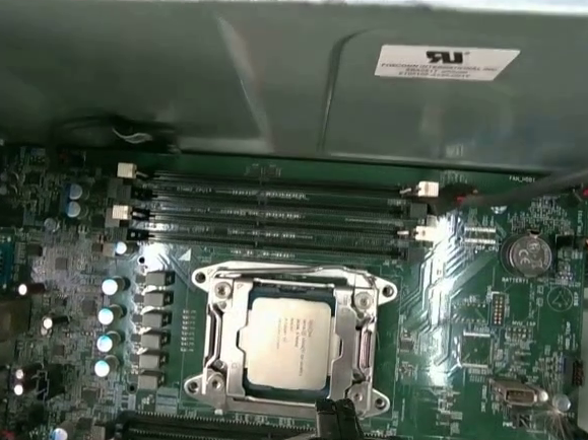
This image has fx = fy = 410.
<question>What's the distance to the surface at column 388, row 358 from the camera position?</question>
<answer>Approximately 199mm</answer>
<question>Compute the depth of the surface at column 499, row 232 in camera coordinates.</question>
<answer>Approximately 201mm</answer>
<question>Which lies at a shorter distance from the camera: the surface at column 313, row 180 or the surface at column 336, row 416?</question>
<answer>The surface at column 336, row 416</answer>
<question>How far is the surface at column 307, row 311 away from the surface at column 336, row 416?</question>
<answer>Approximately 68mm</answer>
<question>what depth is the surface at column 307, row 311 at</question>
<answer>Approximately 193mm</answer>
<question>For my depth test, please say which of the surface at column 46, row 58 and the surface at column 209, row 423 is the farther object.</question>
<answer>The surface at column 209, row 423</answer>
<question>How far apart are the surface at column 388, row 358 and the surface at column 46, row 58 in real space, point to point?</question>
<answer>Approximately 185mm</answer>
